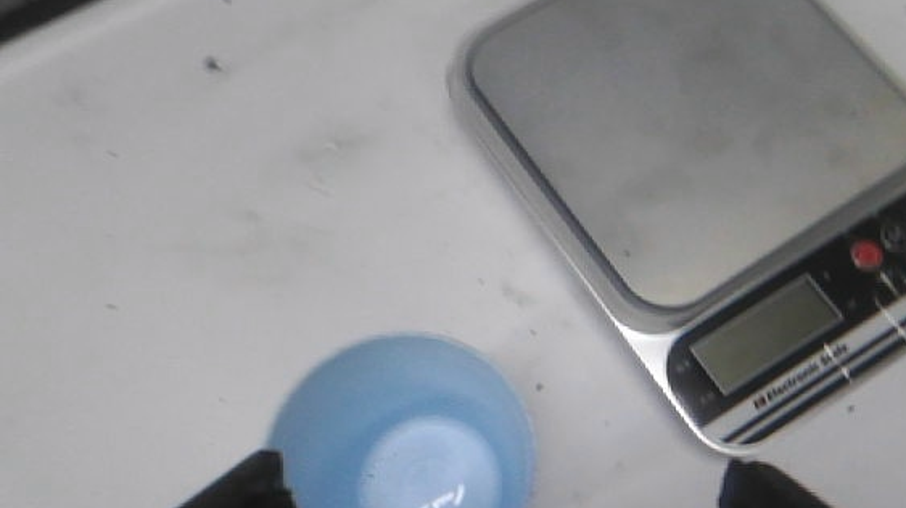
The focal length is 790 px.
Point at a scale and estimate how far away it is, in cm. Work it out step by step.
Location: (745, 190)
Edge pixels: (580, 273), (873, 61)
Size in pixels = √((873 - 580)² + (273 - 61)²) = 362 px
Actual size ≈ 14.3 cm
Distance = focal length · actual size / size in pixels = 790 · 14.3 / 362 = 31.2 cm
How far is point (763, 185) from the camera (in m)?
0.290
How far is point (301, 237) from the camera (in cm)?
32.6
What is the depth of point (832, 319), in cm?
29.0
